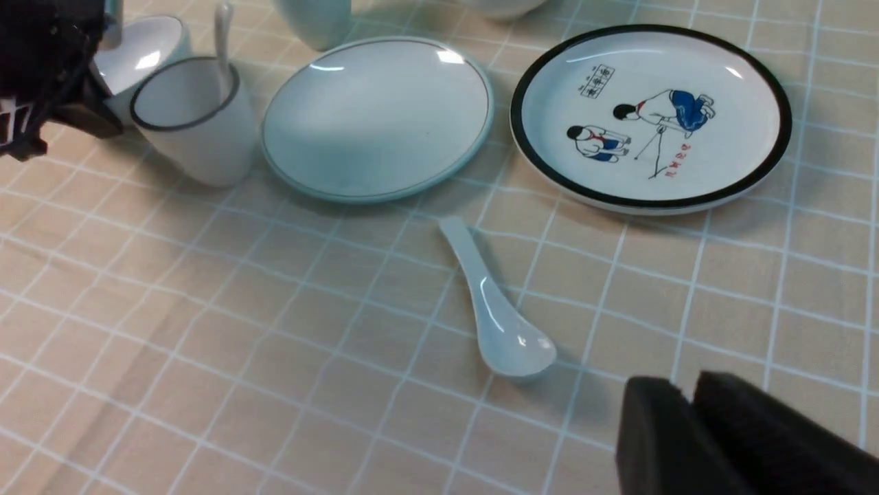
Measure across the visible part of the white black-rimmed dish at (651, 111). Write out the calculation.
Actual span ≈ 19.3 cm
Edges: (510, 119), (791, 119)
Apparent span = 791 − 510 = 281 px
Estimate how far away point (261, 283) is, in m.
0.427
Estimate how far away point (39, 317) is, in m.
0.432
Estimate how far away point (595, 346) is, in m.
0.374
